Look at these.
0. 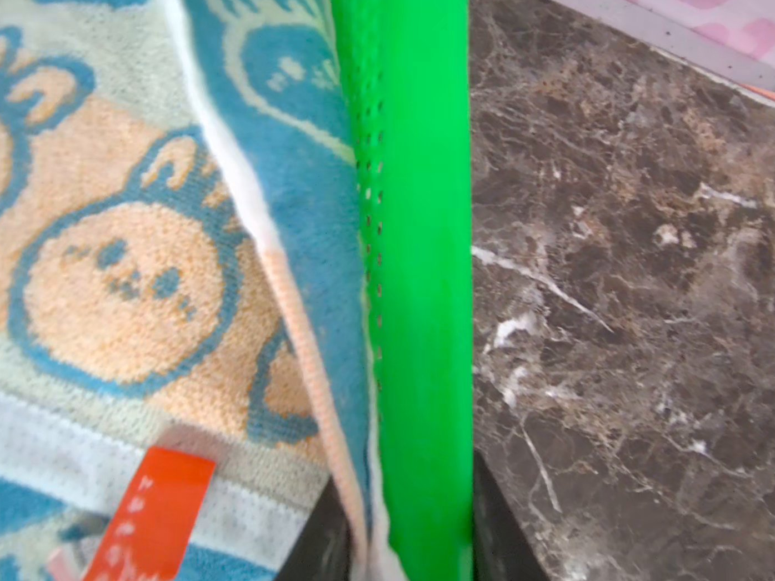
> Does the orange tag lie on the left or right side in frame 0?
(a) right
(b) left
b
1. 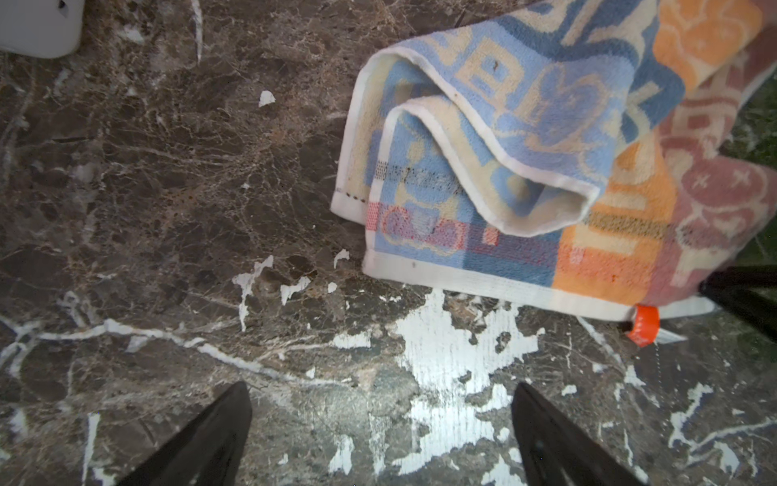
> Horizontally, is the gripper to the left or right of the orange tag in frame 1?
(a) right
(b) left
b
